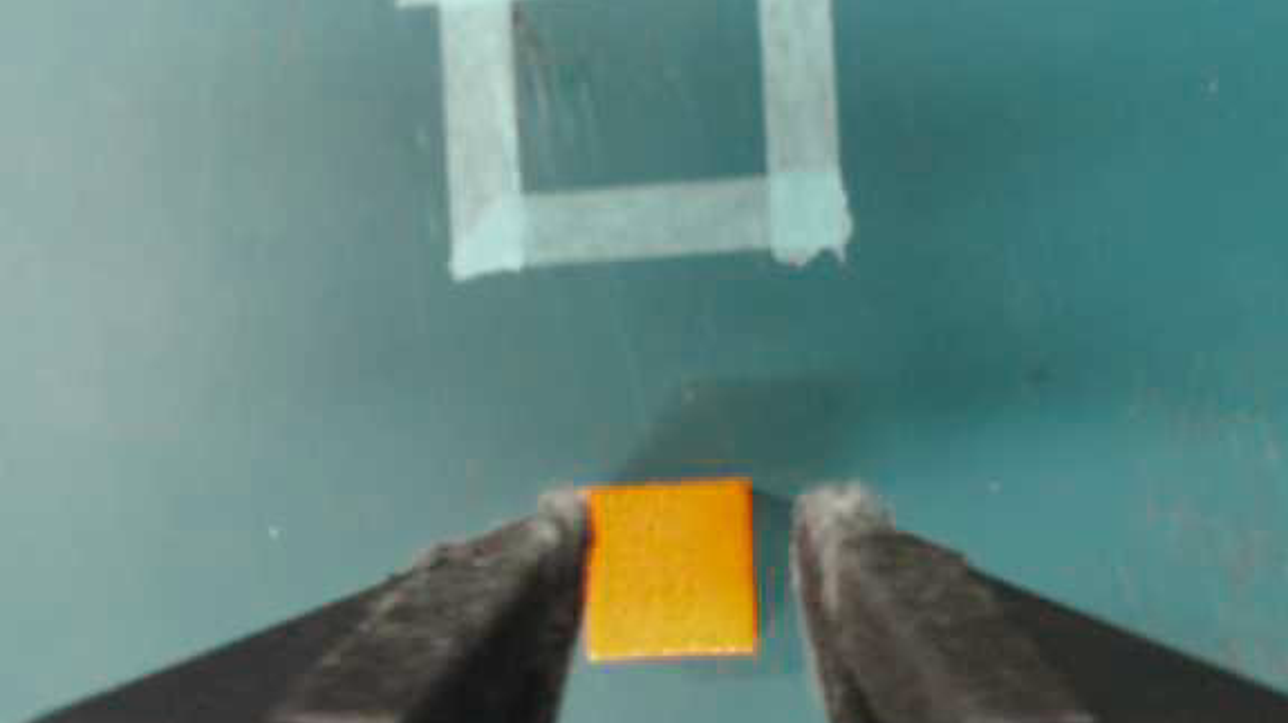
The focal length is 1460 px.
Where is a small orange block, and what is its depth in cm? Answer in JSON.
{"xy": [670, 567], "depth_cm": 20.8}
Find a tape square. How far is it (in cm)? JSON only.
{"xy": [648, 104], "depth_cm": 24.4}
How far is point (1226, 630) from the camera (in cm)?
23.5
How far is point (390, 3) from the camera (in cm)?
24.7
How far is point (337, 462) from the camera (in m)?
0.24
